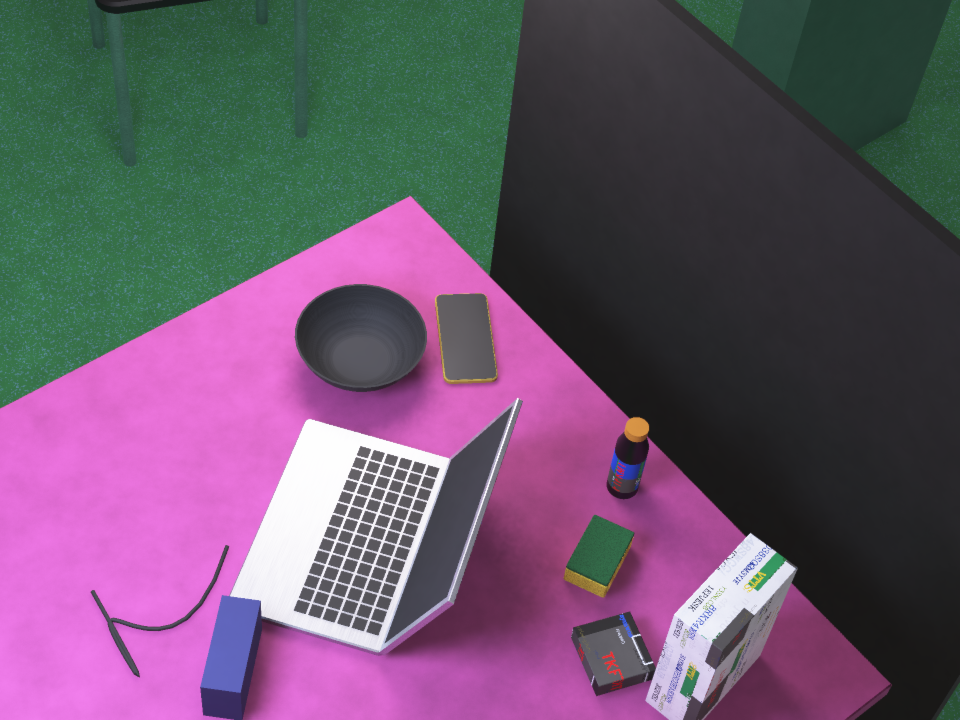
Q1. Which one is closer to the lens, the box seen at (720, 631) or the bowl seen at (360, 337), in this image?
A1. the box

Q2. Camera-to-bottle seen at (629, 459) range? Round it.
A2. about 2.3 m

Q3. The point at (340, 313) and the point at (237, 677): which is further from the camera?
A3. the point at (340, 313)

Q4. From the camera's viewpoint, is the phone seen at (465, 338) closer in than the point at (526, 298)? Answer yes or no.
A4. yes

